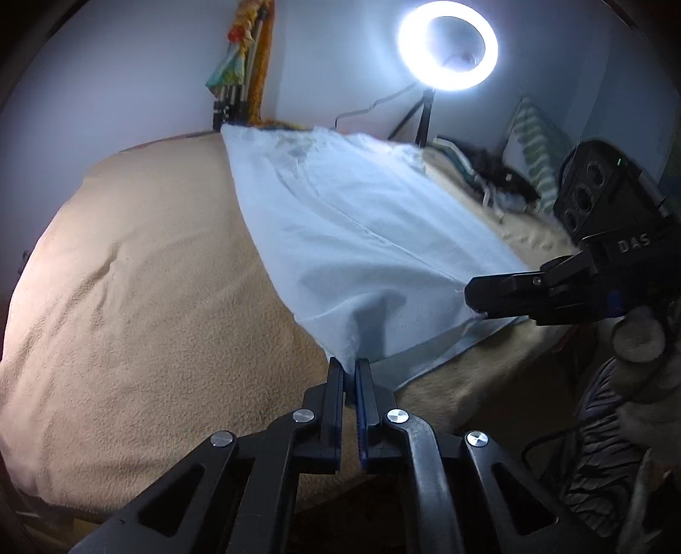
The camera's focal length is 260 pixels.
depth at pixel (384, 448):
3 inches
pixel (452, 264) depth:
10 inches
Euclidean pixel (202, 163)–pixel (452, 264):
15 inches
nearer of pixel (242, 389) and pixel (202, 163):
pixel (242, 389)
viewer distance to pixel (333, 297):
7 inches
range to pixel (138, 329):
5 inches
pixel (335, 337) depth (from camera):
6 inches
